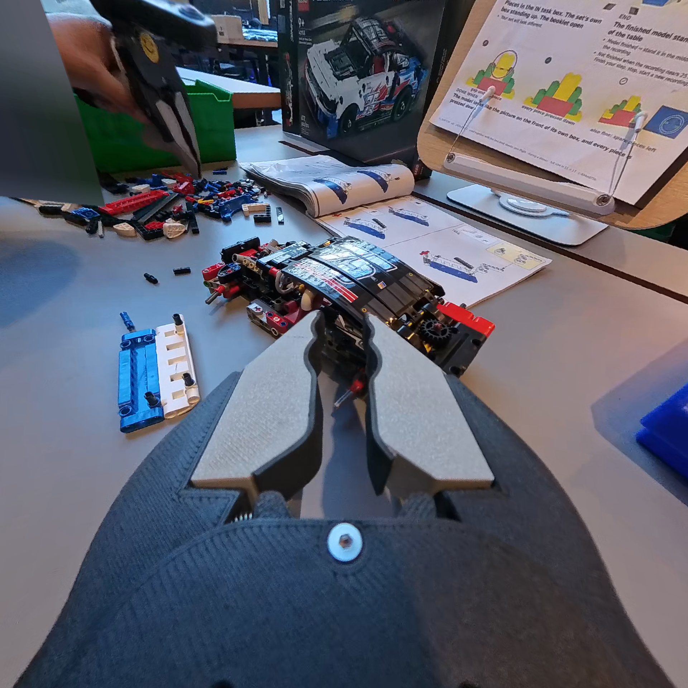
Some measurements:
I need the depth offset of the counter located at <558, 372> relative to the half-built car located at <335, 275>, please. Answer in cm. Answer in JSON.
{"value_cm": 4.5}
I need the actual distance from the green bin located at <208, 123> to the counter located at <558, 372>, not the on-screen one. Answer in cm. Answer in JSON.
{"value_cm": 65.0}
Let me know the depth of pixel <98, 493>. Answer in cm. Answer in JSON.
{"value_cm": 15.8}
what is distance between the open instruction booklet located at <372, 194> and the half-built car located at <335, 275>
Answer in cm. Answer in JSON.
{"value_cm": 30.7}
Give me the direct distance from pixel <468, 585> to pixel <191, 12>. Answer in cm. Answer in JSON.
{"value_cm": 50.0}
